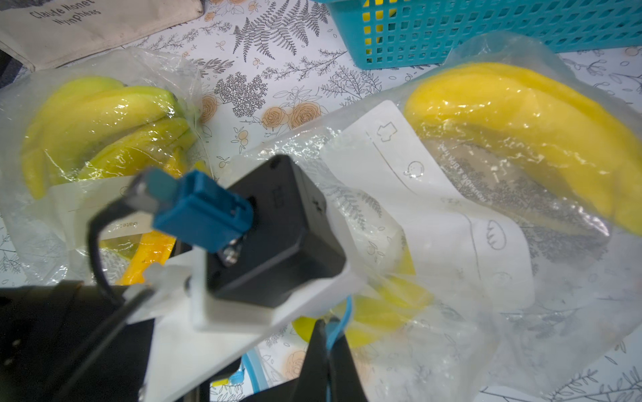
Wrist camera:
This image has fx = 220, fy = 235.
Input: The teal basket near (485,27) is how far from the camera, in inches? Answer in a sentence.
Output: The distance from the camera to the teal basket near (485,27) is 8.1in.
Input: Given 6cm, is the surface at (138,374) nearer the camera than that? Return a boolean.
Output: False
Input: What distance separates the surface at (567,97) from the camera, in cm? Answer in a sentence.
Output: In this image, the depth of the surface at (567,97) is roughly 13.8cm.
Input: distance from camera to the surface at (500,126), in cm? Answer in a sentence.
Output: In camera coordinates, the surface at (500,126) has a depth of 14.8cm.
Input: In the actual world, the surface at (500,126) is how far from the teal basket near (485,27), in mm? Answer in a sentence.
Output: distance from the surface at (500,126) to the teal basket near (485,27) is roughly 123mm
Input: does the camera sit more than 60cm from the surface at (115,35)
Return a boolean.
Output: False
